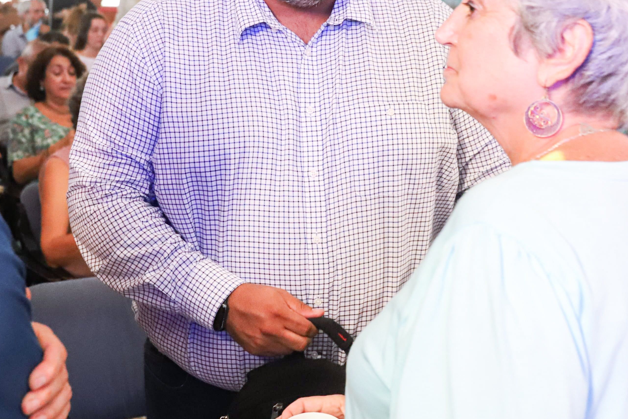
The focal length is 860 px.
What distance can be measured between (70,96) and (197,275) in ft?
8.85

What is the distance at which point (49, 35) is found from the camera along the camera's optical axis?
5.99m

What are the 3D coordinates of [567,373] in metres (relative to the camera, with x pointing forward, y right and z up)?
(0.84, 0.24, -0.16)

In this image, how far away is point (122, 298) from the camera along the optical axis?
2498 millimetres

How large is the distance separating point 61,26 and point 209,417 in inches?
281

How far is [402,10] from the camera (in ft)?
6.09

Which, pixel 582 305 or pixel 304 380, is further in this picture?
pixel 304 380

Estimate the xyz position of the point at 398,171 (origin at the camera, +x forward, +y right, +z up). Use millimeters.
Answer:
(1723, 169, 76)

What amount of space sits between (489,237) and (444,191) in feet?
3.26

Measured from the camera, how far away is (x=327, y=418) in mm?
1230

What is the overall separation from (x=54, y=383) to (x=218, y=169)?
2.75ft

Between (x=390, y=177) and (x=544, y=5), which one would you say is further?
(x=390, y=177)

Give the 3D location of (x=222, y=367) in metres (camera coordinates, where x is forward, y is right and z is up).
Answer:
(1.71, -0.18, -0.31)

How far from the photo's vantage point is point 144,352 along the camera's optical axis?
6.62 feet

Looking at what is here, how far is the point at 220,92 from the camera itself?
1.69 meters

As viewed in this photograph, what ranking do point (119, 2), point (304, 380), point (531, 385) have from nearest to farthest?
point (531, 385)
point (304, 380)
point (119, 2)

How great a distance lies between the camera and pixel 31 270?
10.9ft

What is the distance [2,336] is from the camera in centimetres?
81

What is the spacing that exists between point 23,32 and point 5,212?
5.13 meters

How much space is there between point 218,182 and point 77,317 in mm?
933

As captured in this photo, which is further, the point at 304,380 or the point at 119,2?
the point at 119,2

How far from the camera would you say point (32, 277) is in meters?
3.37

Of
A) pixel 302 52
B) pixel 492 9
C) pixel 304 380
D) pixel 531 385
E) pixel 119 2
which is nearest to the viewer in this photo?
pixel 531 385
